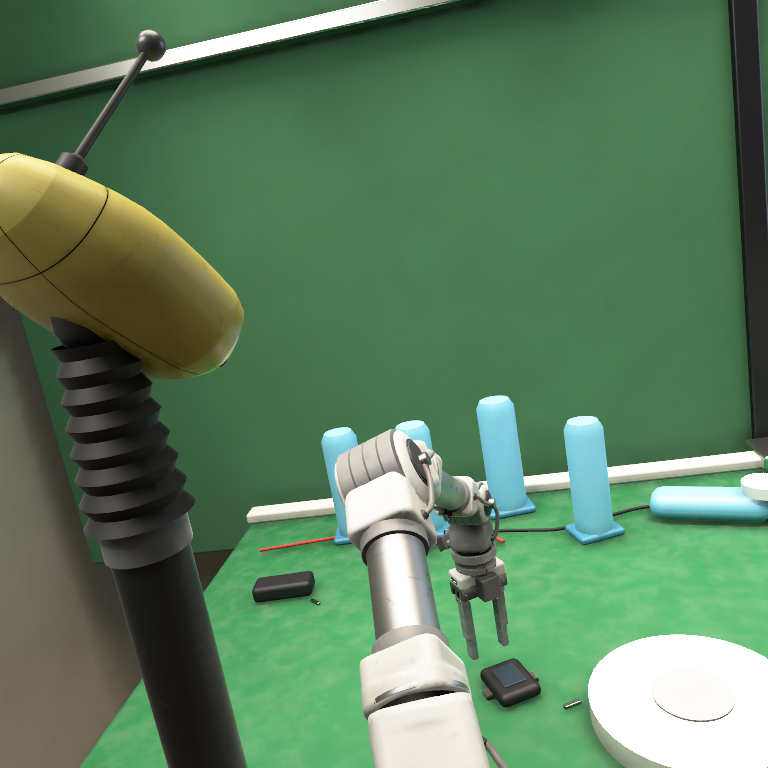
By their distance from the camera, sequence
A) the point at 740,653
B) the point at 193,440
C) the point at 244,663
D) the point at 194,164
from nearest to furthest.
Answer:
the point at 740,653, the point at 244,663, the point at 194,164, the point at 193,440

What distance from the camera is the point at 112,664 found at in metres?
2.377

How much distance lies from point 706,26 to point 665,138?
0.835 ft

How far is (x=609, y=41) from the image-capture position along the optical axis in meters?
1.631

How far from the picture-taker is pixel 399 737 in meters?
0.489

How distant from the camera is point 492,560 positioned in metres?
1.044

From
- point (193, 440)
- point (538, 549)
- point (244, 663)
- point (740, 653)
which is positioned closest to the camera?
point (740, 653)

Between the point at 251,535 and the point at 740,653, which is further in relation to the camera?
the point at 251,535

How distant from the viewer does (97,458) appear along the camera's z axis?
414 mm

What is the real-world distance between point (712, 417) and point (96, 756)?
62.59 inches

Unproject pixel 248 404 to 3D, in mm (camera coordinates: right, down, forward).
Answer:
(-389, 59, 1974)

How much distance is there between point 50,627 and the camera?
6.879 feet

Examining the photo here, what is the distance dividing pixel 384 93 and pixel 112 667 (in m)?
2.054

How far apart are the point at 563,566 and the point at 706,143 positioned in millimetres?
1067

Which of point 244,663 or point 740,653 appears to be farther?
point 244,663

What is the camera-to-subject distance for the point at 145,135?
1.825m

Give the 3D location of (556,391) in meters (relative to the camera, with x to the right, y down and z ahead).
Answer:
(0.464, 0.020, 1.851)

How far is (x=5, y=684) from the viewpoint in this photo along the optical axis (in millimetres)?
1890

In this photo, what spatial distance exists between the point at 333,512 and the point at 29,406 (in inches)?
40.99

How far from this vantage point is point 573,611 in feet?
4.116

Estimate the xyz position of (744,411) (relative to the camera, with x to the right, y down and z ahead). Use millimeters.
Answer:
(944, 72, 1800)

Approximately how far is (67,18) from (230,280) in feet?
2.552

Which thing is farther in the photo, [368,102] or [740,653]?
[368,102]
